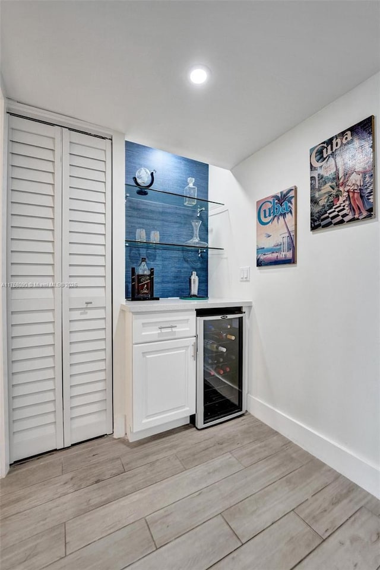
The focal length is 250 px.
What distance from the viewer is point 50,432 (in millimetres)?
1724

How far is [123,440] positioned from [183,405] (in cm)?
50

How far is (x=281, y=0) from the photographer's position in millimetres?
1007

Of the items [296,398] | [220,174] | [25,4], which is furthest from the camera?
[220,174]

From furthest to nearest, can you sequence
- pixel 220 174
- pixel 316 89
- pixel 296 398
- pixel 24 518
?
pixel 220 174
pixel 296 398
pixel 316 89
pixel 24 518

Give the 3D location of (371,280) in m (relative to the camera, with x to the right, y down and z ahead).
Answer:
(1.02, -0.02, 1.40)

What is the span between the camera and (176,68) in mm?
1341

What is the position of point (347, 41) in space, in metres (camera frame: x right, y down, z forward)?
(0.75, -1.16, 1.18)

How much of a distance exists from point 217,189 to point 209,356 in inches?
67.3

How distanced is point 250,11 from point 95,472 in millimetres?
2506

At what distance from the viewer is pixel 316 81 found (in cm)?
143

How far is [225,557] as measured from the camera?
1058 millimetres

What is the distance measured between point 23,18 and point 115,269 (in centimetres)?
135

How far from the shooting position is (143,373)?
70.3 inches

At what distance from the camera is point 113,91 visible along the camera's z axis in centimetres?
151

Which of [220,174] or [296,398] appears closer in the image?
[296,398]

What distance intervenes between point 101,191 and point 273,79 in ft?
4.31

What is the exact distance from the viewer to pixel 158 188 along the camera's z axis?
245 cm

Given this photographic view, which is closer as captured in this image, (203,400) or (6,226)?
(6,226)

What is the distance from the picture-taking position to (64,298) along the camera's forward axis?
5.73ft

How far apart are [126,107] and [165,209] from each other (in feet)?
3.11

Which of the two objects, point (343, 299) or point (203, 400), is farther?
point (203, 400)

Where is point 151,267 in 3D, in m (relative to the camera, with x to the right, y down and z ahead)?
(-0.37, -0.16, 2.38)
